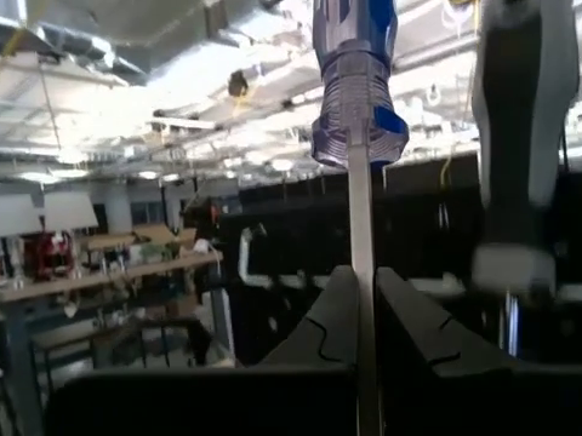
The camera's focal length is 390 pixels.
Which would the camera see as farther away: the spot at pixel 467,29 or the spot at pixel 13,268? Reply in plain English.

Comparing the spot at pixel 13,268 and the spot at pixel 467,29, the more distant object is the spot at pixel 467,29.

closer one? the spot at pixel 523,38 / the spot at pixel 115,288
Reply in plain English.

For the spot at pixel 523,38 versus the spot at pixel 115,288, closer to the camera is the spot at pixel 523,38.

What distance separates the spot at pixel 467,29 from the spot at pixel 115,288? Reply in plain English.

The vector from the spot at pixel 467,29 to the spot at pixel 115,288 has a length of 11.0 feet.

Say the depth of the spot at pixel 192,189. Reply in plain English.

Looking through the camera, the spot at pixel 192,189 is about 16.6 feet away.

Checking: how far is the spot at pixel 104,147 from my camera right now? Reply in plain English.

From the viewpoint of this photo, the spot at pixel 104,147 is 16.3 feet away.

What's the camera depth reading for the spot at pixel 250,161? Reply in plain English.

The distance from the camera to the spot at pixel 250,161 comes out to 16.4 feet.

How far is the spot at pixel 104,147 located from the spot at pixel 250,161? Reply in plain English.

The distance from the spot at pixel 104,147 to the spot at pixel 250,161 is 5.7 feet.

need distance the spot at pixel 13,268 to the spot at pixel 523,38
Reply in plain English.

distance from the spot at pixel 13,268 to the spot at pixel 523,38 is roughly 8.7 feet

